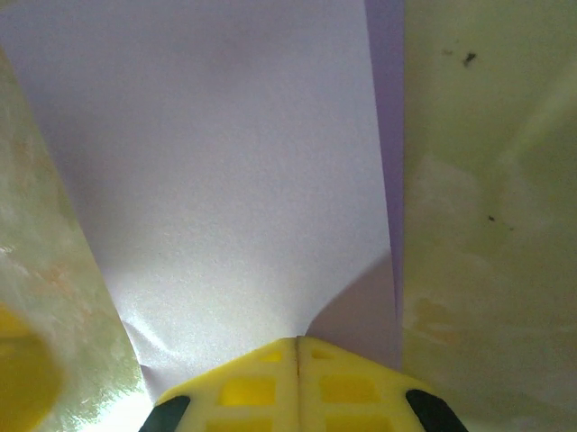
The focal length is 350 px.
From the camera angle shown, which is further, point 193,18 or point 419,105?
point 193,18

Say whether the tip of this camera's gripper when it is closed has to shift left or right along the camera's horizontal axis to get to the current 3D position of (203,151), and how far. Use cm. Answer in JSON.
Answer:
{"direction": "left", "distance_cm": 2.5}

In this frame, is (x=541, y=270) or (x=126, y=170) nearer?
(x=541, y=270)

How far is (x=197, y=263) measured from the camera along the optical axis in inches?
4.22

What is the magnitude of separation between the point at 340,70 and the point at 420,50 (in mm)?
15

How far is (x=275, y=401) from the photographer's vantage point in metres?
0.062

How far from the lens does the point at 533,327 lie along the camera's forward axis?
0.064 m

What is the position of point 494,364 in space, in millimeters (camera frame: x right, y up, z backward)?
(40, -30, -69)

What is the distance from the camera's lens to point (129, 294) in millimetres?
133

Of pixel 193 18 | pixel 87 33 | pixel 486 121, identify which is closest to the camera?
pixel 486 121

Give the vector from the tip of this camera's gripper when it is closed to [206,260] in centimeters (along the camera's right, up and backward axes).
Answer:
(-2.7, 2.3, -1.2)

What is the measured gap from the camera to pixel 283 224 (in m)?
0.087

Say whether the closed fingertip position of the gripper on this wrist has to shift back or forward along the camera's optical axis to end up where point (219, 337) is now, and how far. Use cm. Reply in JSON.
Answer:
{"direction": "forward", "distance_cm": 1.8}

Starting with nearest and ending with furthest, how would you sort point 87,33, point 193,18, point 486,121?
point 486,121, point 193,18, point 87,33

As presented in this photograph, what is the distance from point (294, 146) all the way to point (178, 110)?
3.8cm

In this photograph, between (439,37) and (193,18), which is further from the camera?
(193,18)

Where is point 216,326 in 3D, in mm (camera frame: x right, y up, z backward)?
(-23, -34, -110)

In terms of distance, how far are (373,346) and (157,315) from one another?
8.0cm

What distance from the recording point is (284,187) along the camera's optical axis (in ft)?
0.276

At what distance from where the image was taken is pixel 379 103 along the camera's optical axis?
0.068m

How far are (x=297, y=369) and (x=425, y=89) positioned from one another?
60 millimetres

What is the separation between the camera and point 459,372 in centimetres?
7.3

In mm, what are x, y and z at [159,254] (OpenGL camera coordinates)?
(-44, -13, -116)

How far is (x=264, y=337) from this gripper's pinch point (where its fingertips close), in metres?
0.012

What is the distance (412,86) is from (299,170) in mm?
29

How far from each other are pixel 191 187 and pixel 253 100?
0.033m

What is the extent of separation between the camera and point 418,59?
2.49 inches
